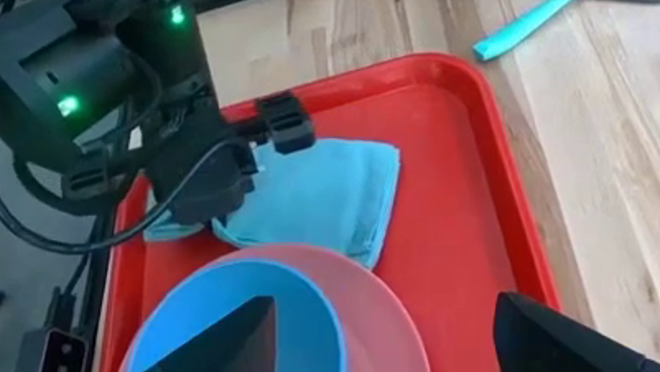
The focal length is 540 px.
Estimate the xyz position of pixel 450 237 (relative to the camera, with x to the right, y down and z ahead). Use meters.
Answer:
(0.095, 0.041, 0.417)

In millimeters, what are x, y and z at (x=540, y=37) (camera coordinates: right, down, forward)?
(195, -137, 502)

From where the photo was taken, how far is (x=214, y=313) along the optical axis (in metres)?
0.399

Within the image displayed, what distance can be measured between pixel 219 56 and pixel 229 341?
1.901 ft

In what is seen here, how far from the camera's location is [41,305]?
162.6 centimetres

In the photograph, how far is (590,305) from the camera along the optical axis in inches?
14.31

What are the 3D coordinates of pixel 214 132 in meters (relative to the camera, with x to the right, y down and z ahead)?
(-0.075, -0.035, 0.354)

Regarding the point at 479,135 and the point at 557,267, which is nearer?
the point at 557,267

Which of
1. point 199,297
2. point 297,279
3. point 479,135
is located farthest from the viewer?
point 479,135

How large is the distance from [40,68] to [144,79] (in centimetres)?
6.1

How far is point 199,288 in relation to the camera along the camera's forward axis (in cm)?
39.0

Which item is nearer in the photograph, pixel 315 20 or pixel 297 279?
pixel 297 279

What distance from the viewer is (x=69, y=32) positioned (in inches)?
11.03

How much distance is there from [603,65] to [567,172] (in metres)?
0.114

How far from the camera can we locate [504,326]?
0.098 m

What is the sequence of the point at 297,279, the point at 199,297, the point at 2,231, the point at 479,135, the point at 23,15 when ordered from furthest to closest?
1. the point at 2,231
2. the point at 479,135
3. the point at 199,297
4. the point at 297,279
5. the point at 23,15

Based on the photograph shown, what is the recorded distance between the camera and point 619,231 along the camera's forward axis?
15.15 inches

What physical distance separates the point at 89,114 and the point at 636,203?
0.374 m

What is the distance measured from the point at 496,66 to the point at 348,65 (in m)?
0.147

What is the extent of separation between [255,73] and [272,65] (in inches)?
0.79

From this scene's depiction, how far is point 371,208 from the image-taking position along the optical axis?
1.446ft

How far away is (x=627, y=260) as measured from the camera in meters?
0.372
